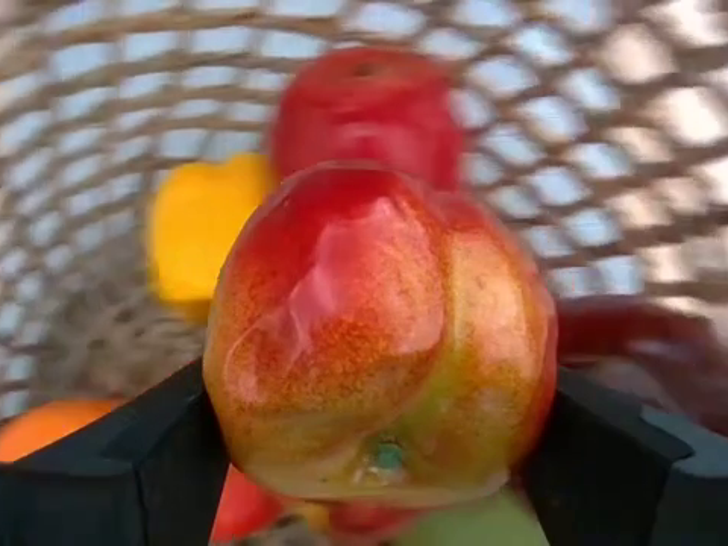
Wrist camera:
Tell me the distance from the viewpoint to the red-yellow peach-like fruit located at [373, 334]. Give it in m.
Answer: 0.071 m
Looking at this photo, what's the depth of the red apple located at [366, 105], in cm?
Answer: 16.1 cm
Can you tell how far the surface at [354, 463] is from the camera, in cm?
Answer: 7.9 cm
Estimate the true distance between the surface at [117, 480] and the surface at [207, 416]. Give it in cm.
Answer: 2.6 cm
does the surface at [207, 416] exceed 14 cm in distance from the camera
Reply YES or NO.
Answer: NO
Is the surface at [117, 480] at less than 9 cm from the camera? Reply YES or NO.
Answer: YES
